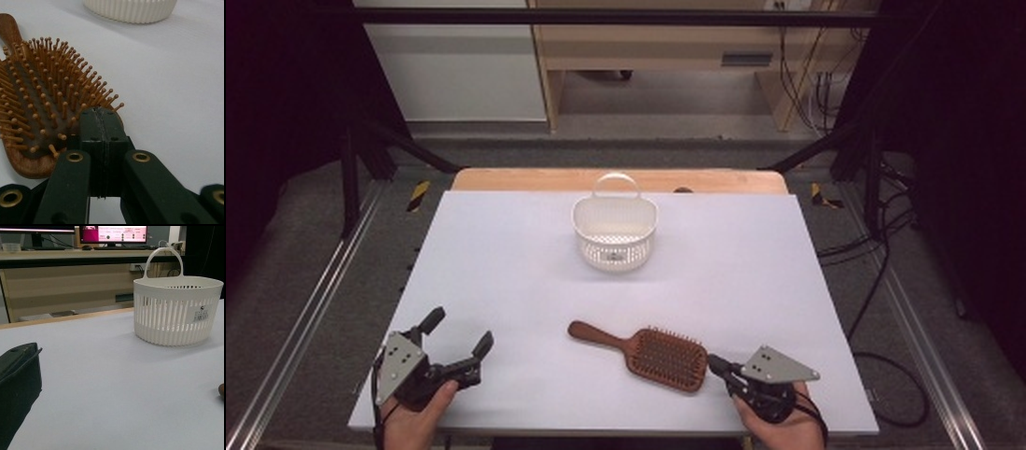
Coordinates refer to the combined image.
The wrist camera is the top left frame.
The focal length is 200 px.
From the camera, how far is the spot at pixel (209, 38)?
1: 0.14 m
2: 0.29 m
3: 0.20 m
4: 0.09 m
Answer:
2
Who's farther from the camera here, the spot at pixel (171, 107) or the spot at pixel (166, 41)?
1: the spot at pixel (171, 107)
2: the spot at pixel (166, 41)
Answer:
2
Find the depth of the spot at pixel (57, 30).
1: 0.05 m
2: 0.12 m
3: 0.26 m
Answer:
3
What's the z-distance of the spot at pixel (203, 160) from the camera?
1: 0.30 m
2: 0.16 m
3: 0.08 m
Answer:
2
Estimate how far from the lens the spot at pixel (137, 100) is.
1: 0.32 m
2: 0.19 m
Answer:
2
